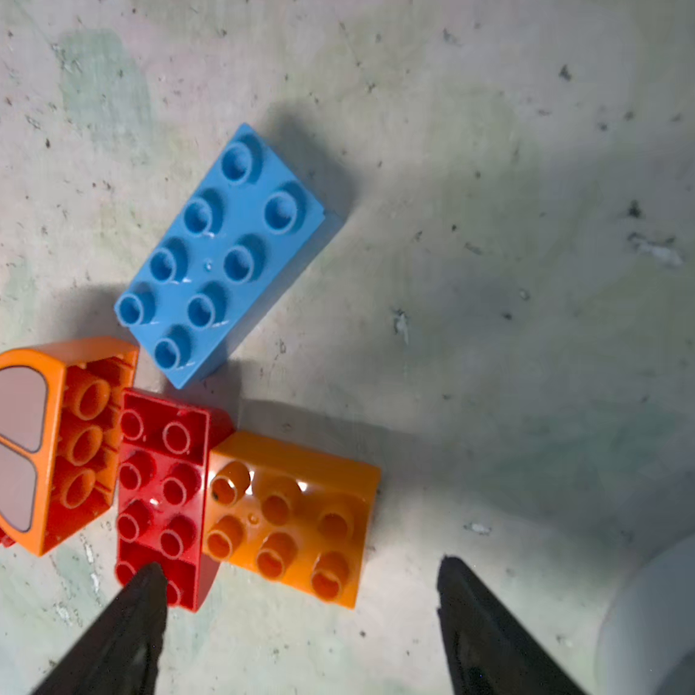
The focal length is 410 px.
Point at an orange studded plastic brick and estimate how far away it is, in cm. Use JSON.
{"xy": [292, 499], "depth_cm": 11.3}
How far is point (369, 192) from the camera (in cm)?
11.3
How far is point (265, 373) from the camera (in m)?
0.13
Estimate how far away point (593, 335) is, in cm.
10.0
